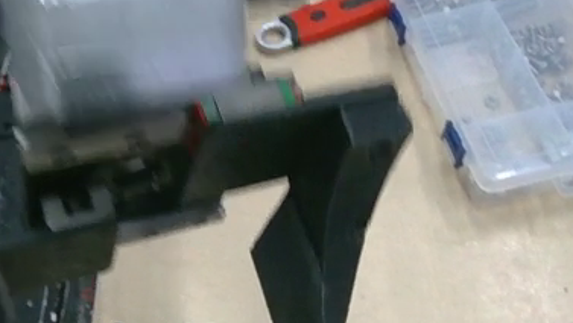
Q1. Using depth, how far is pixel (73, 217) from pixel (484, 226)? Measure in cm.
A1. They're about 34.4 centimetres apart.

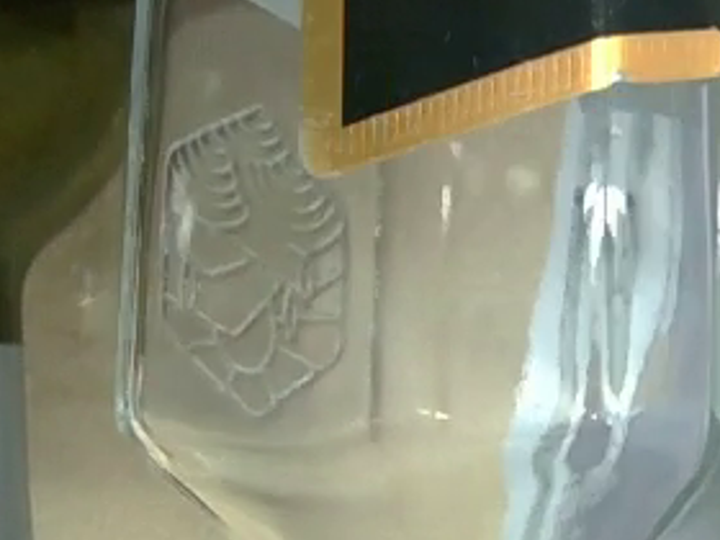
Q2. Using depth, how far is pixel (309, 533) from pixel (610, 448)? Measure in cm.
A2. They're about 3.3 centimetres apart.

